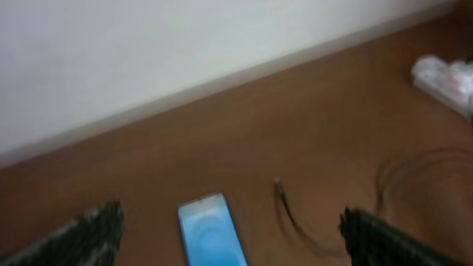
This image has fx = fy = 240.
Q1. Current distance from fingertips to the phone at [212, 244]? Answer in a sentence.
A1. Distance from the claw tips to the phone at [212, 244] is estimated at 11.0 inches.

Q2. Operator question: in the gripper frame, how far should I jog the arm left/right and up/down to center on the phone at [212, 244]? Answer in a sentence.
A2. The alignment correction needed for the phone at [212, 244] in the gripper's frame is 1.4 inches left and 8.7 inches down.

